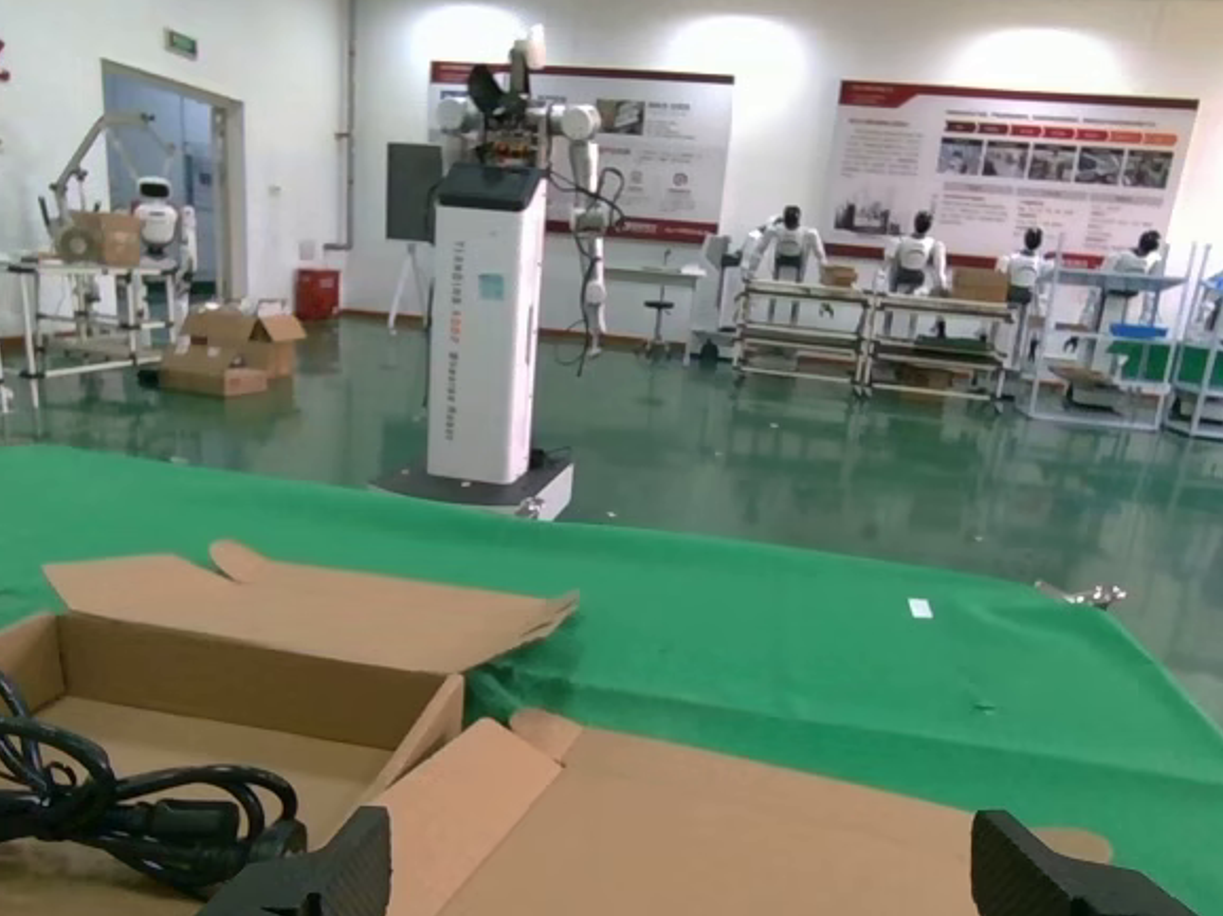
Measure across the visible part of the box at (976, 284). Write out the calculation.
Physical size ≈ 36.8 cm
Opposite edges: (952, 281), (1007, 288)
Size in pixels = √((1007 − 952)² + (288 − 281)²) = 55 px
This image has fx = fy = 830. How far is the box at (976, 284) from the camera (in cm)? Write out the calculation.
Depth = focal length × physical size / size in pixels = 830 × 36.8 / 55 = 555.3 cm
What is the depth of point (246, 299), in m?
6.40
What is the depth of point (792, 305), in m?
6.15
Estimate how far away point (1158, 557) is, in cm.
329.8
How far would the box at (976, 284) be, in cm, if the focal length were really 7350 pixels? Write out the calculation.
Depth = focal length × physical size / size in pixels = 7350 × 36.8 / 55 = 4917.8 cm
